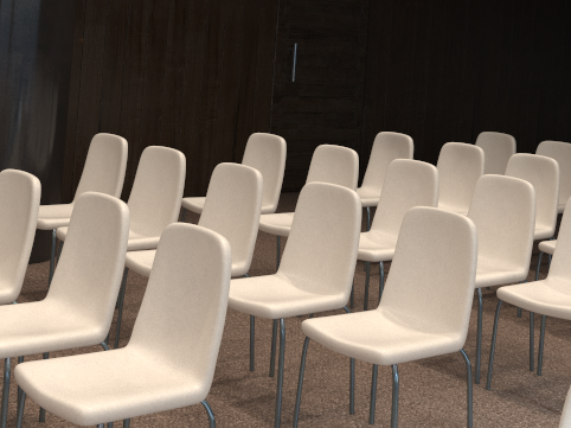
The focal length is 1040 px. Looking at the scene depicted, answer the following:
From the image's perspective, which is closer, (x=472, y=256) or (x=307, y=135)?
(x=472, y=256)

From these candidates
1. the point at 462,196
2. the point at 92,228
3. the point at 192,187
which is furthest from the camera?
the point at 192,187

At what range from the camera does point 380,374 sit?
5.10 metres

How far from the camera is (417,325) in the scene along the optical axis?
13.7ft

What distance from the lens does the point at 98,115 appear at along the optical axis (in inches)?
345

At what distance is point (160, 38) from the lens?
9.04 m

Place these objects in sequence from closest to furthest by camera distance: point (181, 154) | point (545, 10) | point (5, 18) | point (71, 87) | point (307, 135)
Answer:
point (181, 154), point (5, 18), point (71, 87), point (307, 135), point (545, 10)

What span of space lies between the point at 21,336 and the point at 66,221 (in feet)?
6.86

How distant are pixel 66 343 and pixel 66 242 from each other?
50cm

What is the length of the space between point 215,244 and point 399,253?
1.20 m

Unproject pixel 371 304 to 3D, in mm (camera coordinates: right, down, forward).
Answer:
(500, 509, 6366)

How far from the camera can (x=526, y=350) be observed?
5.70 meters

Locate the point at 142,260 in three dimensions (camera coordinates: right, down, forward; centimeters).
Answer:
(-65, 20, 486)

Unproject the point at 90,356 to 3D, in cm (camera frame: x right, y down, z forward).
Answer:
(-62, 44, 342)

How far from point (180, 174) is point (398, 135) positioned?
8.42 feet

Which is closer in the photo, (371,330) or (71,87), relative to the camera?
(371,330)

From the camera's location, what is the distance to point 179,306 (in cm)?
346

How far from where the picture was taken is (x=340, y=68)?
419 inches

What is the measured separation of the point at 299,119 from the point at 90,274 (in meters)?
6.64

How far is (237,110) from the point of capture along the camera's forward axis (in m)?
9.78

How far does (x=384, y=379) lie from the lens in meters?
5.01

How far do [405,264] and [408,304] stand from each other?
0.49 ft
